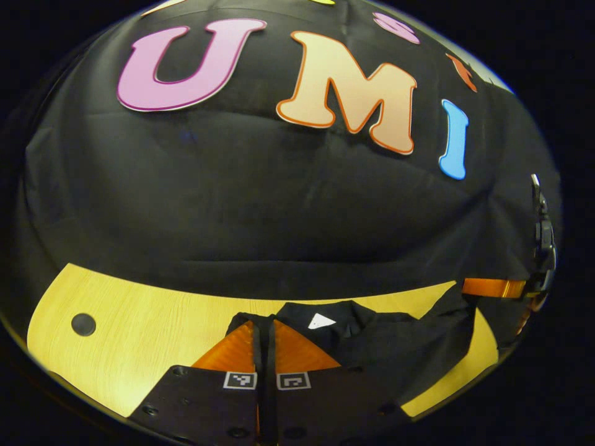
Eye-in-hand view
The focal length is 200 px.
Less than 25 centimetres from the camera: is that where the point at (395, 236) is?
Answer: Nope.
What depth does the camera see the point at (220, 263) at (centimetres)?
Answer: Approx. 41.9 centimetres.
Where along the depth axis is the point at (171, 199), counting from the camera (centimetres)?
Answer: Approx. 31.8 centimetres.
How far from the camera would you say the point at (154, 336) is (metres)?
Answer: Approx. 0.181 metres.
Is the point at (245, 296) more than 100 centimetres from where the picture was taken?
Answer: Nope.
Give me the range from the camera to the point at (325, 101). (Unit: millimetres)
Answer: Approx. 296 millimetres.
